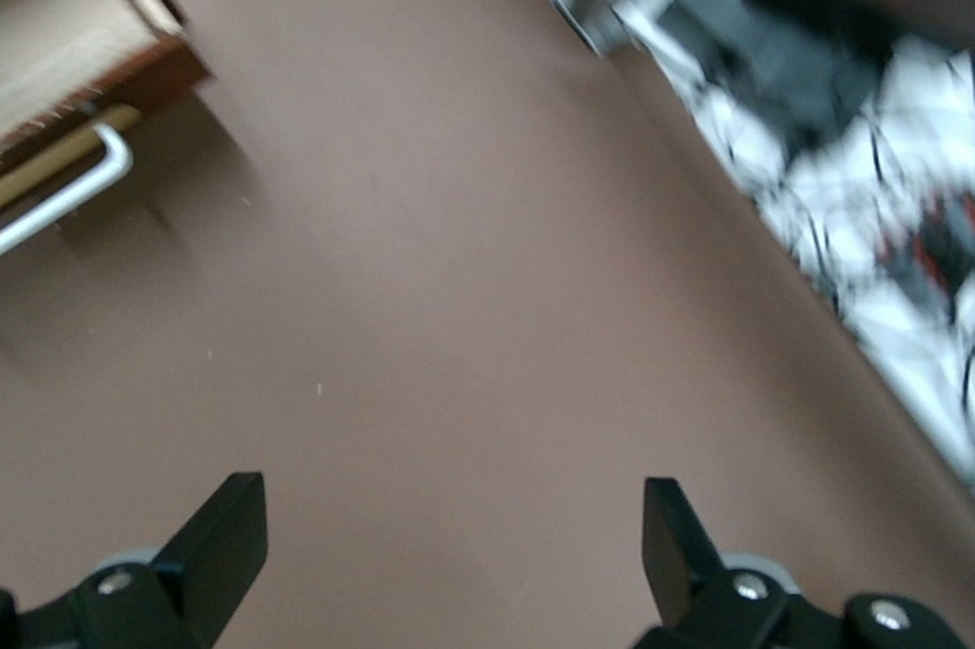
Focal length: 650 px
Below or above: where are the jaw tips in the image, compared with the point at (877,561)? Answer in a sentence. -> In the image, the jaw tips are above the point at (877,561).
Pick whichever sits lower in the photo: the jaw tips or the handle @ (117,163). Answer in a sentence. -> The jaw tips are lower in the photo.
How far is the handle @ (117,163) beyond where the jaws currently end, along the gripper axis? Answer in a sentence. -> Ignoring sideways offset, the handle @ (117,163) is ahead of the fingertips along the gripper's axis by 29.2 cm.
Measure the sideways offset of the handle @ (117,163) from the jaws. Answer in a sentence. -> The left-right offset of the handle @ (117,163) with respect to the end effector is 25.3 cm to the left.
